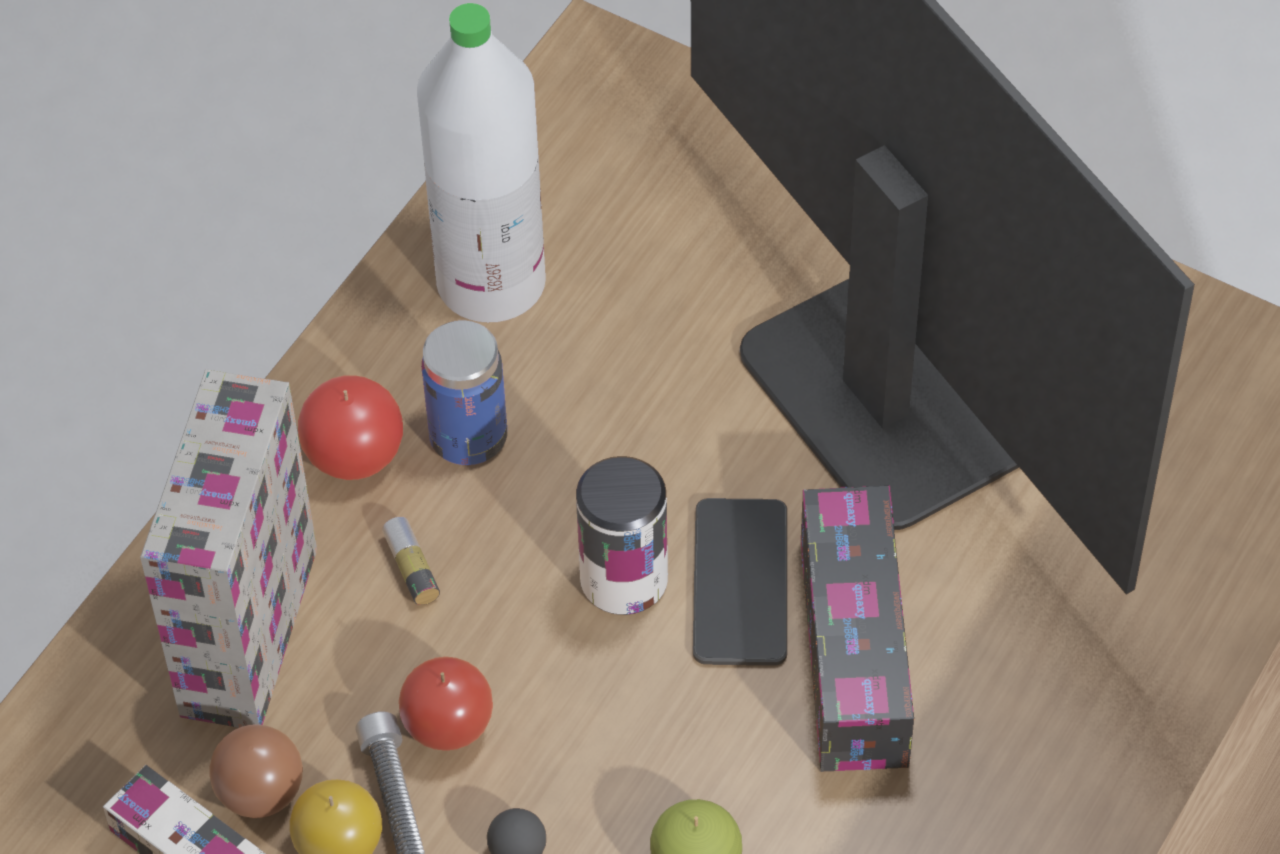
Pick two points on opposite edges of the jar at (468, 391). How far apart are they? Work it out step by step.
Real span ≈ 5.9 cm
Opposite edges: (425, 397), (503, 388)
Apparent span = √((503 - 425)² + (397 - 388)²) = 79 px
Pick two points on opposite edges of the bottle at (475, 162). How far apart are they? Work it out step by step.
Real span ≈ 8.6 cm
Opposite edges: (424, 166), (537, 158)
Apparent span = √((537 - 424)² + (166 - 158)²) = 113 px
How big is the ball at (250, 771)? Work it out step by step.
Real span ≈ 6.6 cm
Opposite edges: (209, 771), (302, 771)
Apparent span = 302 - 209 = 93 px
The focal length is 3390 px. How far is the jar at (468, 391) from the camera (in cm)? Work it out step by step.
Distance = focal length · real span / apparent span = 3390 · 5.9 / 79 = 253.2 cm
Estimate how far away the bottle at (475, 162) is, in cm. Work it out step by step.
Distance = focal length · real span / apparent span = 3390 · 8.6 / 113 = 258.0 cm
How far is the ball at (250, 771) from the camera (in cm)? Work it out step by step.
Distance = focal length · real span / apparent span = 3390 · 6.6 / 93 = 240.6 cm
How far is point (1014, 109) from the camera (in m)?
2.235
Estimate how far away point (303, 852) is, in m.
2.395
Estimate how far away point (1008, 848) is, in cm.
242.8
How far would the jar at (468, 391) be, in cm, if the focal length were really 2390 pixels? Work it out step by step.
Distance = focal length · real span / apparent span = 2390 · 5.9 / 79 = 178.5 cm
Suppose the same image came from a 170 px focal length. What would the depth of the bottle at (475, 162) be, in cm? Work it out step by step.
Distance = focal length · real span / apparent span = 170 · 8.6 / 113 = 12.9 cm
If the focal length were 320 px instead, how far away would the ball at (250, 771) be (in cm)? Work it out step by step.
Distance = focal length · real span / apparent span = 320 · 6.6 / 93 = 22.7 cm
